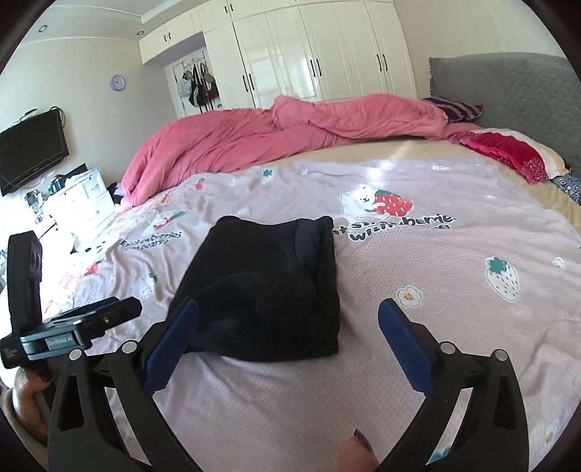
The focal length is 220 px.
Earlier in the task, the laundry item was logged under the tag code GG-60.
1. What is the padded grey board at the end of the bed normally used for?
Leaning back against in bed
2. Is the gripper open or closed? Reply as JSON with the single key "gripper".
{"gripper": "open"}
3. What distance separates the lilac strawberry-bear bedsheet at <453, 297> from pixel <339, 72>, in millimeters? Use a full sentence.
distance from the lilac strawberry-bear bedsheet at <453, 297> to pixel <339, 72> is roughly 2663 millimetres
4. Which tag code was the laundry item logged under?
The laundry item was logged under tag code GG-60.
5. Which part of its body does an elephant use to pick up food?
Its trunk
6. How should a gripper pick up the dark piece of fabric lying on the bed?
Pinch a raised fold and lift gently
